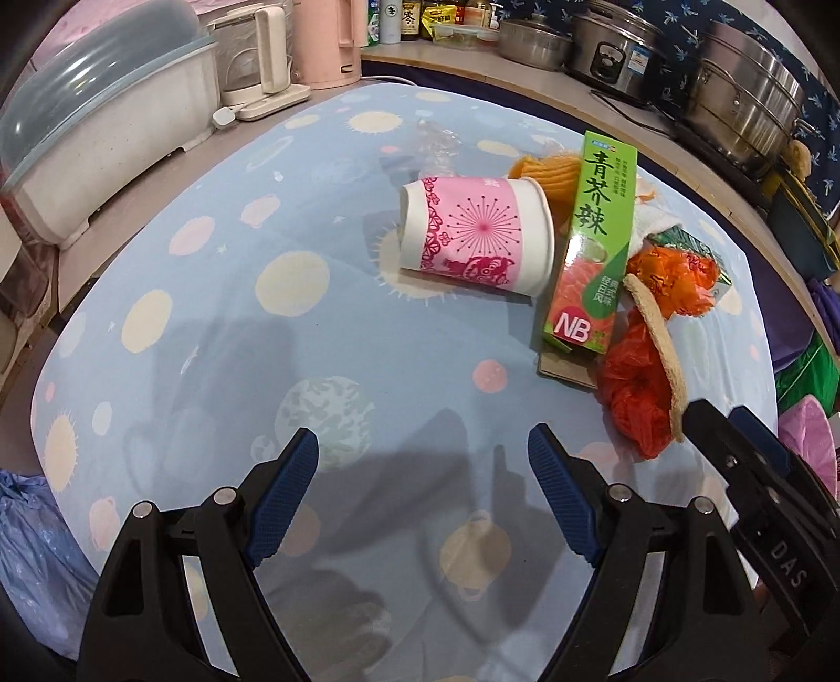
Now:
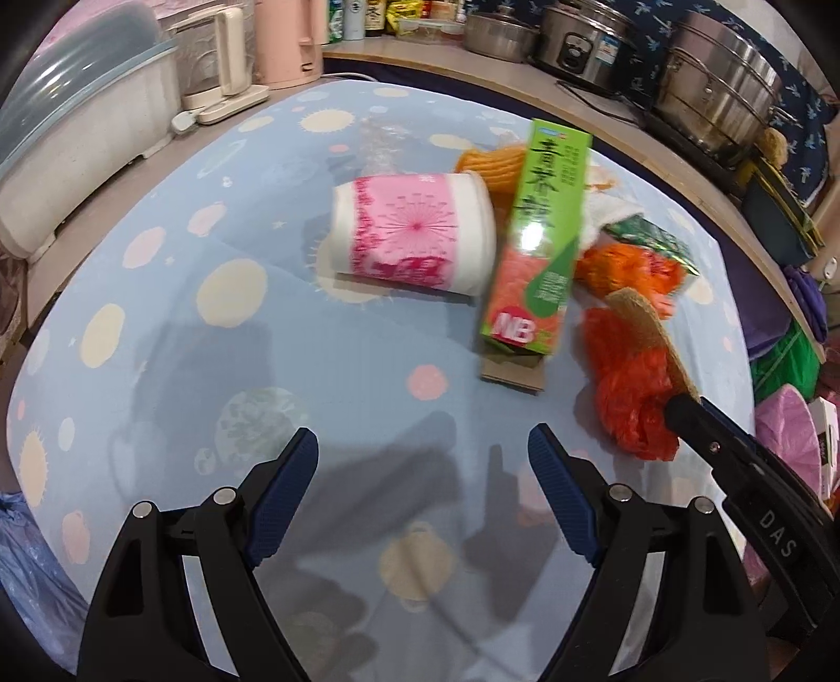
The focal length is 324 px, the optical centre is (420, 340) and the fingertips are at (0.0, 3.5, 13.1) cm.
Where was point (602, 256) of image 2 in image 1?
[647, 263]
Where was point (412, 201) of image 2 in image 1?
[479, 203]
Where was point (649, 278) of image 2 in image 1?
[687, 286]
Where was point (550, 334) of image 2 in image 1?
[604, 335]
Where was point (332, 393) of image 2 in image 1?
[398, 384]
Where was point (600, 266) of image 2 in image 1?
[645, 274]
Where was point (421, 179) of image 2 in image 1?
[486, 183]
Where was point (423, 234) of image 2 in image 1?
[491, 235]
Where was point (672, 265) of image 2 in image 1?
[708, 275]
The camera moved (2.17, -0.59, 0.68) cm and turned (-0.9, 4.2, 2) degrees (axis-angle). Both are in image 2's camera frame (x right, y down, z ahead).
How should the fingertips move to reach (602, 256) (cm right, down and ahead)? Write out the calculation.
Same point in image 1: (647, 263)
Lens distortion: too large to triangulate
Depth ≈ 17.5 cm
Right of the camera ≈ 11.4 cm
Down from the camera ≈ -5.3 cm
From the fingertips = (right, down, depth) - fingertips = (11.4, -5.3, 17.5) - (0.0, 3.5, 13.1) = (11.4, -8.8, 4.4) cm
Between the fingers? no
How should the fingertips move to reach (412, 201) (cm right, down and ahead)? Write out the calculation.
Same point in image 1: (479, 203)
Lens distortion: too large to triangulate
Depth ≈ 16.3 cm
Right of the camera ≈ -0.4 cm
Down from the camera ≈ -7.5 cm
From the fingertips = (right, down, depth) - fingertips = (-0.4, -7.5, 16.3) - (0.0, 3.5, 13.1) = (-0.4, -11.0, 3.2) cm
Between the fingers? no
